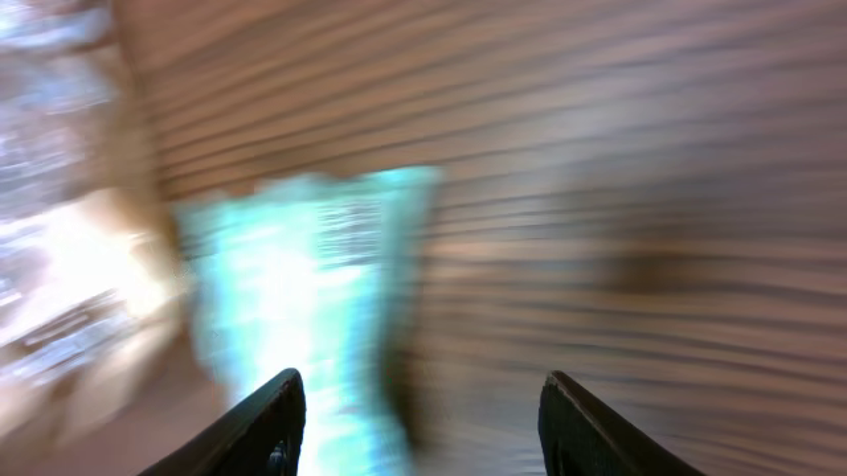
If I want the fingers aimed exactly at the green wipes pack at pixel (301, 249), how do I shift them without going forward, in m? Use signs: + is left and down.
+0.045, +0.000
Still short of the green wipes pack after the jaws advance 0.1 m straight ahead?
no
